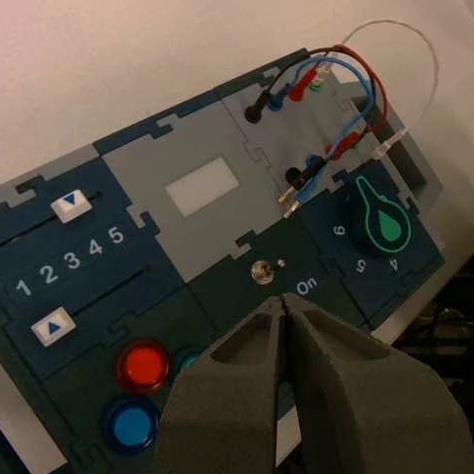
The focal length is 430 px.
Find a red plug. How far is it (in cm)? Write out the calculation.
Location: (297, 91)
Edge pixels: (291, 100), (316, 68)
Span in the image = sqrt((316 - 291)^2 + (100 - 68)^2) = 41 px
Actual span ≈ 3.0 cm
Distance = focal length * actual span / span in the image = 430 * 3.0 / 41 = 31.5 cm
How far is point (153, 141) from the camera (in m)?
0.290
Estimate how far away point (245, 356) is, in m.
0.092
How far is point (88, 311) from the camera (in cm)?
24.9
